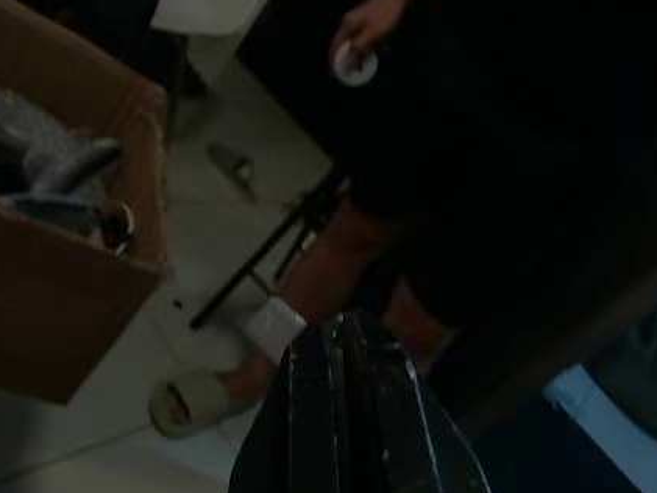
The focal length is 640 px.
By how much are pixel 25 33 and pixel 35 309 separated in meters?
0.34

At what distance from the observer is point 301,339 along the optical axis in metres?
0.10

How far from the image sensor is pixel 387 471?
0.07 metres

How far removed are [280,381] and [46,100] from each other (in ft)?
2.33

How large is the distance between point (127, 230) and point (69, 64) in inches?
9.91

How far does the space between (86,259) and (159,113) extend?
24.7 cm

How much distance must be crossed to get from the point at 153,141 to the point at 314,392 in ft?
1.92

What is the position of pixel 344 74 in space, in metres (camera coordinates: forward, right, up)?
(0.940, 0.023, 0.254)

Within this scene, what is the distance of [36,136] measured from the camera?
574mm

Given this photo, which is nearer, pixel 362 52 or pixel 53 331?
pixel 53 331

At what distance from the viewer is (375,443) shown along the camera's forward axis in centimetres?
7.5

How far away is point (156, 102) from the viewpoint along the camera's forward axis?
2.222 feet

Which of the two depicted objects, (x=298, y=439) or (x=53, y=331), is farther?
(x=53, y=331)

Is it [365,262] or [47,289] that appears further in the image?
[365,262]

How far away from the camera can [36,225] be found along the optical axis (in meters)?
0.45

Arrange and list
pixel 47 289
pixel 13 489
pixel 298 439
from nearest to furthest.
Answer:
pixel 298 439, pixel 47 289, pixel 13 489

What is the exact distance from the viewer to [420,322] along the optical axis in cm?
99.9

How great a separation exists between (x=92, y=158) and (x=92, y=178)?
0.03 metres

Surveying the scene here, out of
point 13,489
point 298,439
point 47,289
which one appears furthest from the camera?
point 13,489

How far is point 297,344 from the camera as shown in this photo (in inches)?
3.80

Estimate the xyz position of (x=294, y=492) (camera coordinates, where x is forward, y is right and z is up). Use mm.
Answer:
(70, -4, -27)

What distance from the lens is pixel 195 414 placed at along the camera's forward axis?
3.946 feet

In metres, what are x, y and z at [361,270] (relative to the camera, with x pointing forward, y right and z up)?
(1.137, 0.058, -0.044)
